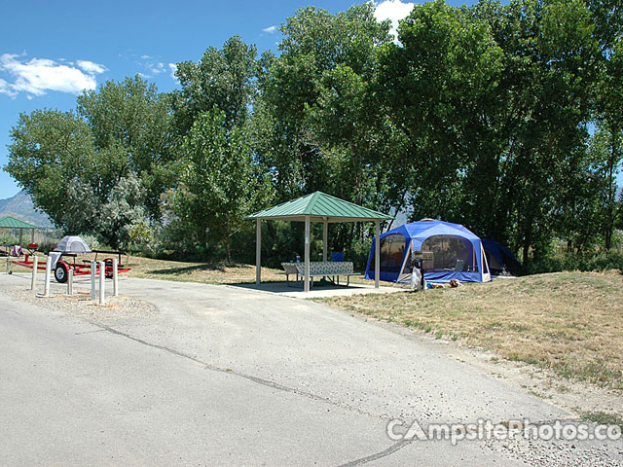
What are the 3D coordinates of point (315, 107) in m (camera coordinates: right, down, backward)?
(0.24, -6.79, -26.62)

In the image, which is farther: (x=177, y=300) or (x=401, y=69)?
(x=401, y=69)

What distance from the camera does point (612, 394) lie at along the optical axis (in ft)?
18.0

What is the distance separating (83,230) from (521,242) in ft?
99.3

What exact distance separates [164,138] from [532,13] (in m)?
28.6

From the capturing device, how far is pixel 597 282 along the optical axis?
13.9m

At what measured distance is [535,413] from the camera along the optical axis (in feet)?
16.0

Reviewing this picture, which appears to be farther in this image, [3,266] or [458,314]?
[3,266]

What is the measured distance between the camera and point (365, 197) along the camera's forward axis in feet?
94.7

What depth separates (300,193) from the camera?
32.4m

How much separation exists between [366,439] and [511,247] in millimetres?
24185

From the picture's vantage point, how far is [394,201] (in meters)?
31.8

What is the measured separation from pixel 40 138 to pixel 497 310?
36.2m

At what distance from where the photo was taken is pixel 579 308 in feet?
36.0

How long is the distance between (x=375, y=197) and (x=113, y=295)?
1878 centimetres

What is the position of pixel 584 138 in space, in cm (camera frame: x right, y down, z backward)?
(1264, -439, -2279)

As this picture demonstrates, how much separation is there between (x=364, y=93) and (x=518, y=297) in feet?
48.0

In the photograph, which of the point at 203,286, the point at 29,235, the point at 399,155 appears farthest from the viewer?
the point at 29,235

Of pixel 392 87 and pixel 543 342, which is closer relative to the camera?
pixel 543 342

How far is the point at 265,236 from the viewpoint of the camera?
30.8m

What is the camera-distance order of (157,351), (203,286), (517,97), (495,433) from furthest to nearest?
(517,97), (203,286), (157,351), (495,433)

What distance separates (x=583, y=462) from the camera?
3.75 metres

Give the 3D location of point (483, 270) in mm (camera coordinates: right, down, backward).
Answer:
(6924, 1509, -19867)
